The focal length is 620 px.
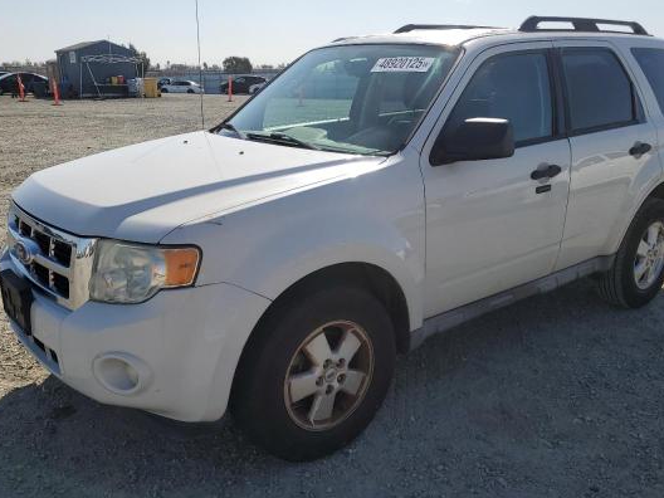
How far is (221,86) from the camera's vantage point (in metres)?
46.5

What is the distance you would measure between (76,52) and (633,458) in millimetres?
38577

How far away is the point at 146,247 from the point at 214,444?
1163mm

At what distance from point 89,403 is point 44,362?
0.74 m

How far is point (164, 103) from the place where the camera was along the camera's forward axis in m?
29.5

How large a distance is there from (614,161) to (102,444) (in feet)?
11.0

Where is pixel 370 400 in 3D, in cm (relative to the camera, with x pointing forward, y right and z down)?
(294, 18, 72)

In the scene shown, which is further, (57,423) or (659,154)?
(659,154)

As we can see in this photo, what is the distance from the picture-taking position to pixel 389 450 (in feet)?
9.58

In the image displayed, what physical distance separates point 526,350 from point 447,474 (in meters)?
1.45

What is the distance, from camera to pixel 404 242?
283 centimetres

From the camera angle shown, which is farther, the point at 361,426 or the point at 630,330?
the point at 630,330

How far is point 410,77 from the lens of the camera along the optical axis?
3304 millimetres

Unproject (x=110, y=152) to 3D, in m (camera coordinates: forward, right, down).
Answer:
(3.49, -1.24, -0.54)

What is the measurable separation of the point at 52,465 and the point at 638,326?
12.4ft

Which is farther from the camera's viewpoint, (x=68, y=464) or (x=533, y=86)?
(x=533, y=86)

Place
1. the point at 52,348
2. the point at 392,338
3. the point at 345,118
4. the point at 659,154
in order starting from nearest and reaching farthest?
1. the point at 52,348
2. the point at 392,338
3. the point at 345,118
4. the point at 659,154

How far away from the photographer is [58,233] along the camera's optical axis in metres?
2.51

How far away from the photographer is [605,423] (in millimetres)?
3150

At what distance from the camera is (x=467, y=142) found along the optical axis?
9.35 ft

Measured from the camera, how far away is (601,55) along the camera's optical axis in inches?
158

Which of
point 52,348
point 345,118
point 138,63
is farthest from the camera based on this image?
point 138,63

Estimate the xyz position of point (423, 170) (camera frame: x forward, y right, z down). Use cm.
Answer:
(291, 43, -37)
